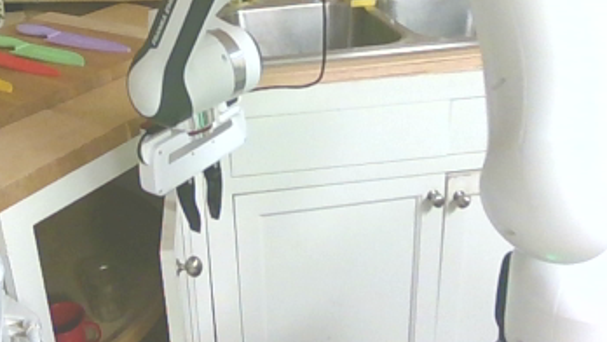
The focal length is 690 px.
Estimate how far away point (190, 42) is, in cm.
76.3
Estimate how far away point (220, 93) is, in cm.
85.3
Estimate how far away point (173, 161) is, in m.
0.968
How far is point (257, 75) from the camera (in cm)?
88.7
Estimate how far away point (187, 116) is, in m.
0.835
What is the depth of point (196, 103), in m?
0.831
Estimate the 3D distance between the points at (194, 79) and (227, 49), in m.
0.070
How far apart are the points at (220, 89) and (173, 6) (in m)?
0.140
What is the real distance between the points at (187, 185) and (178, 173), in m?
0.037
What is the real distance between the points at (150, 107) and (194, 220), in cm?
28.6
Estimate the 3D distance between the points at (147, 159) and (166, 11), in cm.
25.4
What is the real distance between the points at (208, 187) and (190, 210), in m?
0.046
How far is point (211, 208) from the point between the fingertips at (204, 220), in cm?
2.2
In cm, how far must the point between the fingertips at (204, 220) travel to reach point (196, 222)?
2.7
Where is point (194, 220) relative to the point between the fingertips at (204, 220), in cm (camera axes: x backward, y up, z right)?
2.3, 0.4, -1.6
